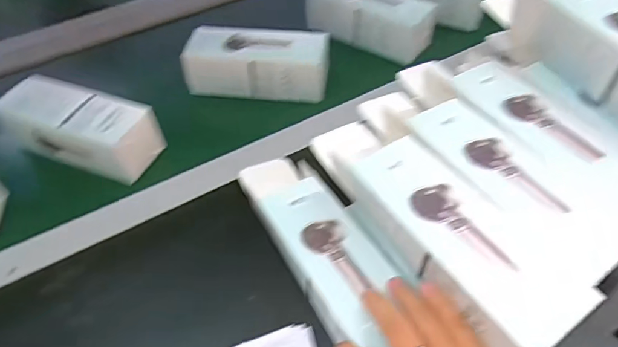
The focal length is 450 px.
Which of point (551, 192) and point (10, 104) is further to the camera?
point (10, 104)

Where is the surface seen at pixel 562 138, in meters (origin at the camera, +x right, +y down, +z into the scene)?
(0.188, -0.026, 0.332)

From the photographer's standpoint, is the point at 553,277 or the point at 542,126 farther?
the point at 542,126

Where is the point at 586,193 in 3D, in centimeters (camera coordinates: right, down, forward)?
(18.7, 1.4, 30.0)

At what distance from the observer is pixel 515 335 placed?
249 millimetres

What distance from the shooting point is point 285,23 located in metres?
0.994

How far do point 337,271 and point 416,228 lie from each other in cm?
8.0

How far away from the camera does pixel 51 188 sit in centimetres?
52.5

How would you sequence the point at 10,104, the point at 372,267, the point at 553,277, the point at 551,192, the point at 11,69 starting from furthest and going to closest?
the point at 11,69 > the point at 10,104 > the point at 372,267 > the point at 551,192 > the point at 553,277

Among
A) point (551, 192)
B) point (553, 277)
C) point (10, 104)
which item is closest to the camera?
point (553, 277)

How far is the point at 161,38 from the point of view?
0.958m

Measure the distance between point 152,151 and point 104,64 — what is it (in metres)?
0.504

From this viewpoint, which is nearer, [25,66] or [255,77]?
[255,77]

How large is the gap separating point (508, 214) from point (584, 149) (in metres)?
0.088

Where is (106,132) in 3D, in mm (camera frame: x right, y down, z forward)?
(-200, -40, 440)

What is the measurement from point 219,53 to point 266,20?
51.2 centimetres

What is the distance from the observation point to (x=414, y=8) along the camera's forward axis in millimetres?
559

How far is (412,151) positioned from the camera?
32.7 cm

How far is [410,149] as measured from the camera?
1.078 feet

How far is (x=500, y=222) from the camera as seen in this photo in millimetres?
289

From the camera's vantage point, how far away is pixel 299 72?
20.58 inches

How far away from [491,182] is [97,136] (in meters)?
0.360

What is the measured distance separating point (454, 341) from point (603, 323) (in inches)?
40.56
